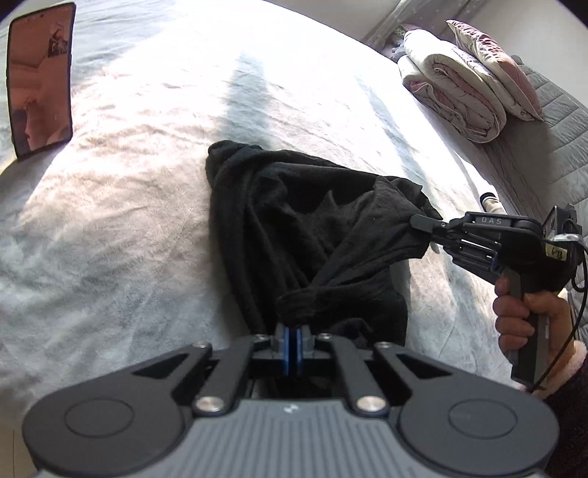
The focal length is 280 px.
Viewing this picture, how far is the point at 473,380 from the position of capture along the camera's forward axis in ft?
0.206

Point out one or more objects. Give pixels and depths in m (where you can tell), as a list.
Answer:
- phone (40, 81)
- black garment (294, 213): 0.258 m
- pale bed cover (128, 228): 0.202 m
- pillow (497, 66)

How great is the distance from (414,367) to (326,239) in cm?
19.1

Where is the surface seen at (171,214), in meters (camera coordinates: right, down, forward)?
(-0.105, -0.040, 0.226)

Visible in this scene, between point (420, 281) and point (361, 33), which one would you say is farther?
point (361, 33)

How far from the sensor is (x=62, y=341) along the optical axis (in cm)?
13.8

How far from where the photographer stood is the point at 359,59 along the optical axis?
2.809 feet

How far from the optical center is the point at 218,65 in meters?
0.393

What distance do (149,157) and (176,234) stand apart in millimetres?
99

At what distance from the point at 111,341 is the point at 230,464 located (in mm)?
164

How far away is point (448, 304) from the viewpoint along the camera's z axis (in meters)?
0.337

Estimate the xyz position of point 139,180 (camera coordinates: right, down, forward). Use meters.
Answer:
(-0.142, -0.074, 0.225)

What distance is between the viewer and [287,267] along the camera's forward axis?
23.3 centimetres

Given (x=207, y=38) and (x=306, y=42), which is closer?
(x=207, y=38)

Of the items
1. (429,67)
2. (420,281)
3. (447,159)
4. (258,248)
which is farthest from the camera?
(429,67)

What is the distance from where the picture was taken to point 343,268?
0.234 metres

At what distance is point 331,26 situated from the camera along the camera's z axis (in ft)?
5.735

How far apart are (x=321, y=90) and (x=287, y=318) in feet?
1.642
